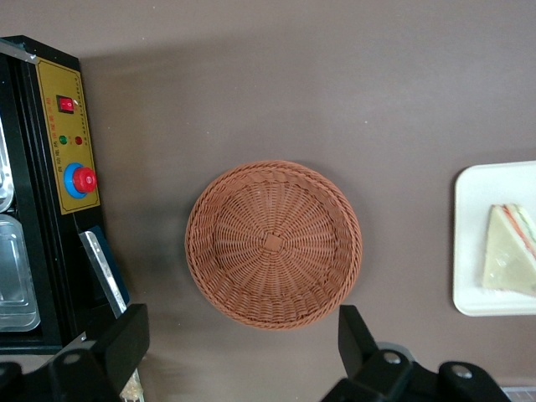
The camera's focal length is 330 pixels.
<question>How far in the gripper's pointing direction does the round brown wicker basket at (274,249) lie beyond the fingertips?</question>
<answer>15.8 inches</answer>
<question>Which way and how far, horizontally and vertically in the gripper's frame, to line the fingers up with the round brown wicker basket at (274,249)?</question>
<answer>0.8 inches to the right and 3.6 inches down</answer>
